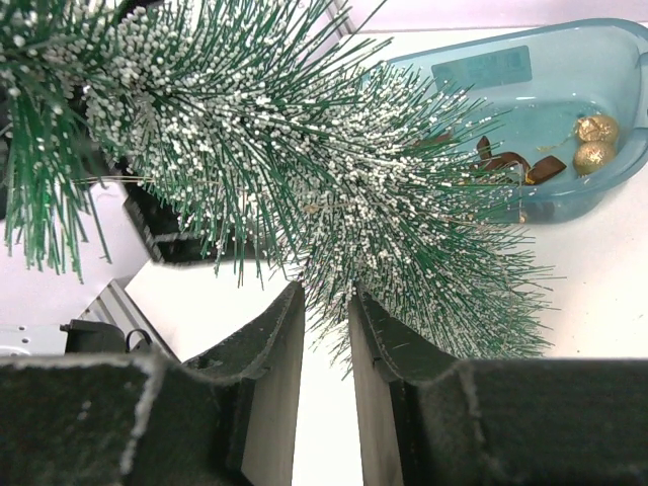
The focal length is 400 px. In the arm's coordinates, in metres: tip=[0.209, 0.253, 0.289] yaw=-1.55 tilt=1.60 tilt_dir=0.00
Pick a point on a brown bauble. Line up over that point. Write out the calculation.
Brown bauble: pixel (592, 156)
Going straight down, the gripper lands at: (479, 451)
Error right in the image ≈ 0.182 m
Error up in the image ≈ 0.242 m
Image right, in the arm's axes = (cos(yaw), sin(yaw)) = (cos(-1.55), sin(-1.55)) = (0.021, -1.000)
Image up, in the arm's axes = (-sin(yaw), cos(yaw)) = (1.000, 0.021)
Move = error right × image right + error up × image up = 0.182 × (0.021, -1.000) + 0.242 × (1.000, 0.021) = (0.246, -0.177) m
Target = tip + move = (0.209, 0.253) + (0.246, -0.177) = (0.455, 0.076) m
Distance to move = √(0.246² + (-0.177)²) = 0.303 m
Lined up already (within 0.02 m)? 0.303 ≥ 0.02, so no
